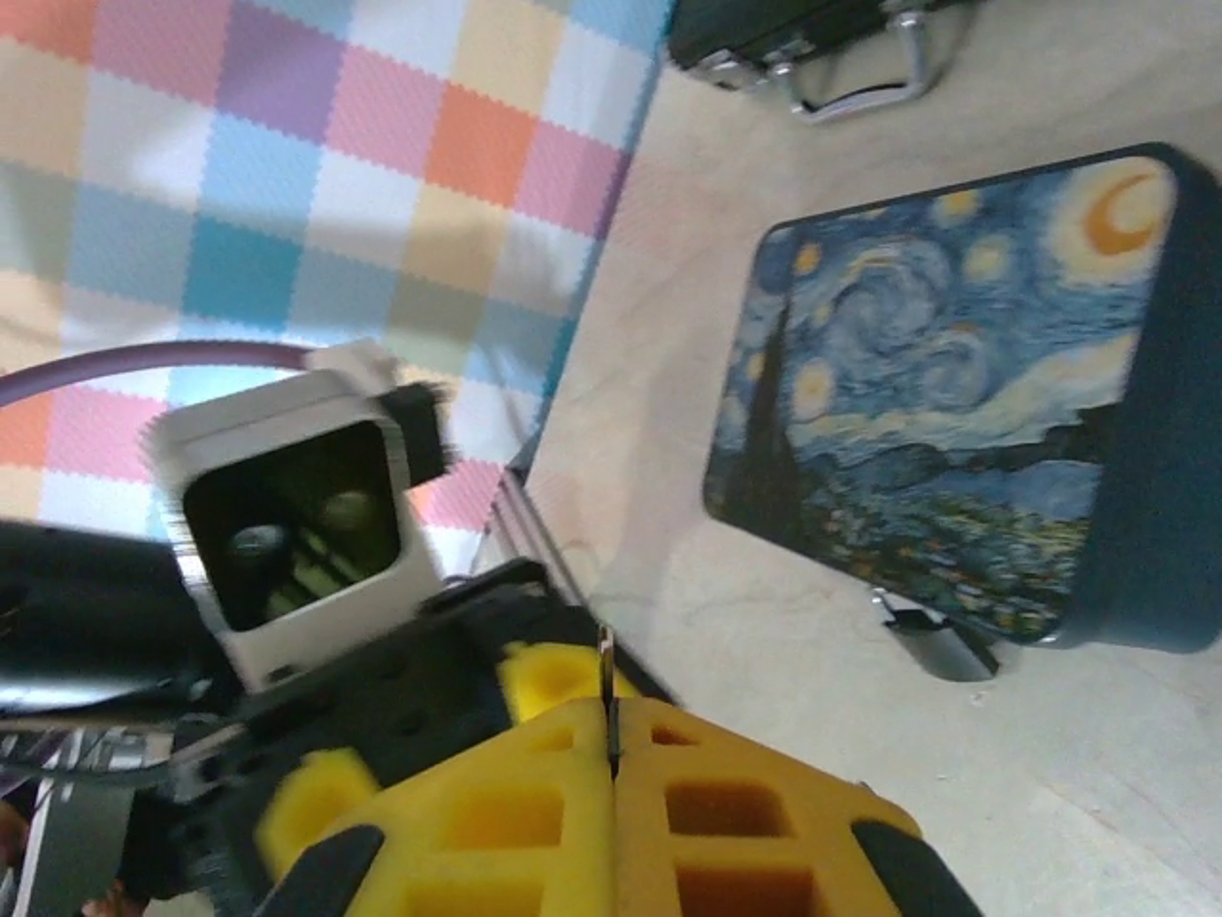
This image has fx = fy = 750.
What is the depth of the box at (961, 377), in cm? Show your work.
Physical size ≈ 13.3 cm
Edges: (961, 184), (961, 623)
Size in the image = 623 - 184 = 439 px
Depth = focal length · physical size / size in the image = 750 · 13.3 / 439 = 22.7 cm
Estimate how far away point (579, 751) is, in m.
0.076
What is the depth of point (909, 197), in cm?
25.0
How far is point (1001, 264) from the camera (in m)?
0.213
